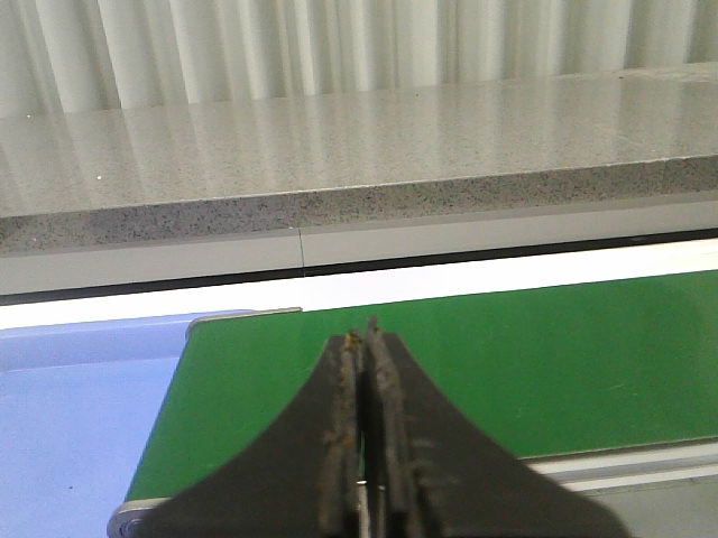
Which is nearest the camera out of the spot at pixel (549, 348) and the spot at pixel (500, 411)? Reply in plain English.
In this photo, of the spot at pixel (549, 348) and the spot at pixel (500, 411), the one closer to the camera is the spot at pixel (500, 411).
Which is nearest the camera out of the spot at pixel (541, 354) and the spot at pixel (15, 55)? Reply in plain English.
In this photo, of the spot at pixel (541, 354) and the spot at pixel (15, 55), the one closer to the camera is the spot at pixel (541, 354).
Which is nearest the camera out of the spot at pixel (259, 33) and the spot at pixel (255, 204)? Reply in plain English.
In this photo, of the spot at pixel (259, 33) and the spot at pixel (255, 204), the one closer to the camera is the spot at pixel (255, 204).
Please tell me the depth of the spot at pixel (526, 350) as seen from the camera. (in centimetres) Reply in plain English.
Seen from the camera, the spot at pixel (526, 350) lies at a depth of 32.2 centimeters.
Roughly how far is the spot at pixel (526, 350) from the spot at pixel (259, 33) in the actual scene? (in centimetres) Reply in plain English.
The spot at pixel (259, 33) lies at a distance from the spot at pixel (526, 350) of about 83.2 centimeters.
